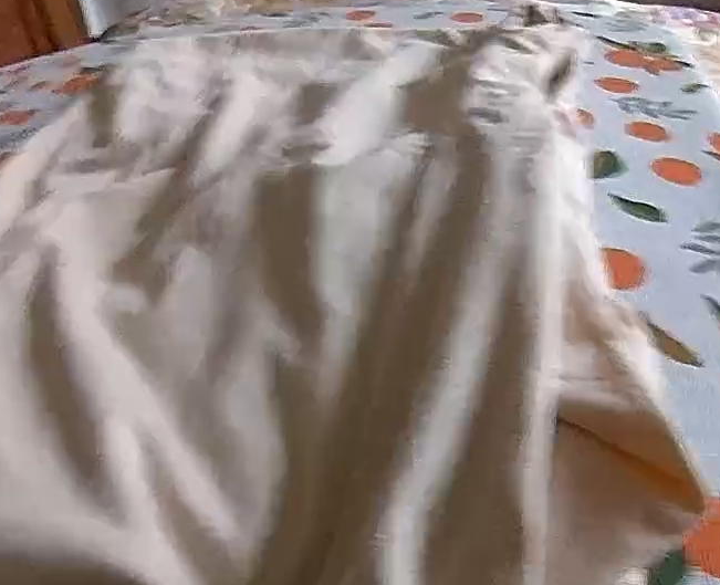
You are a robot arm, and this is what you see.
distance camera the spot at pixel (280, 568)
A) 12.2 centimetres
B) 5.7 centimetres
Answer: A) 12.2 centimetres
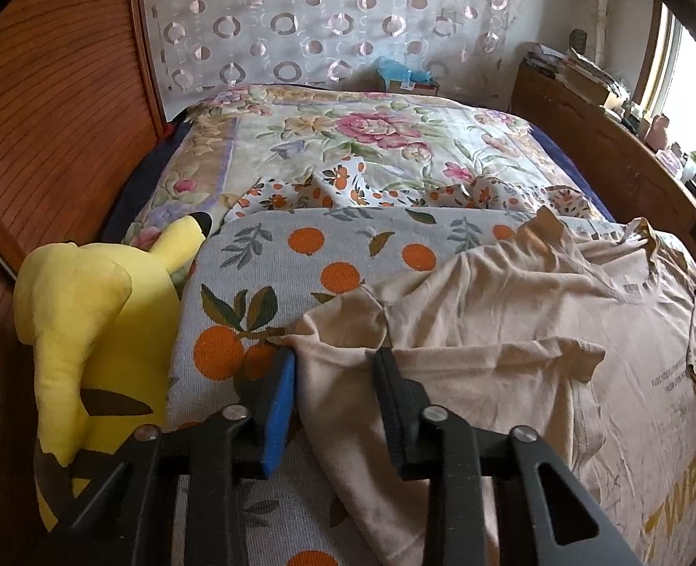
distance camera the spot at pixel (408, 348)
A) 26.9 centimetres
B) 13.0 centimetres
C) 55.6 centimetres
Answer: B) 13.0 centimetres
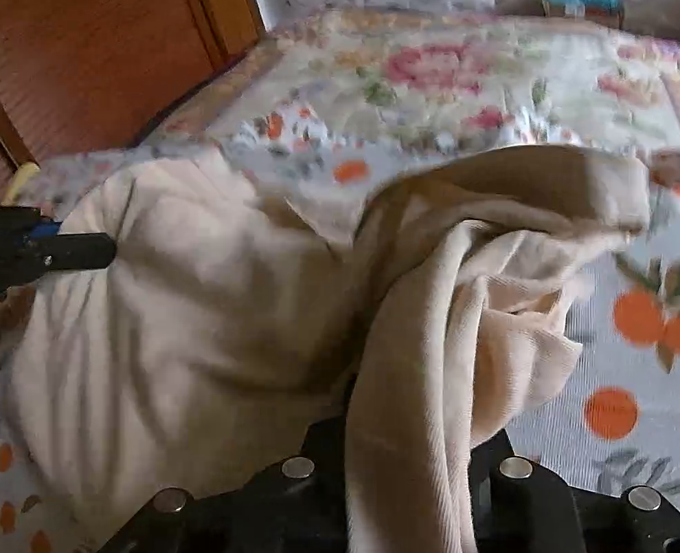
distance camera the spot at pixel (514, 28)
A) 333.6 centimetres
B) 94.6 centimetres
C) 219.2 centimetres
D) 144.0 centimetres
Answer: B) 94.6 centimetres
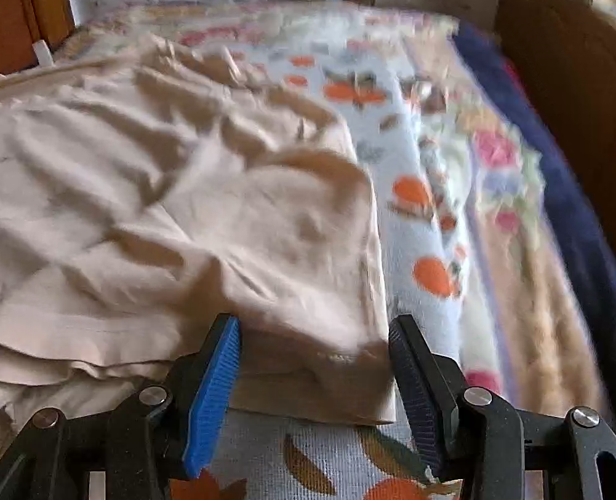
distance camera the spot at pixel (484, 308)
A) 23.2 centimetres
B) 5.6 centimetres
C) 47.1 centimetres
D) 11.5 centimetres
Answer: C) 47.1 centimetres
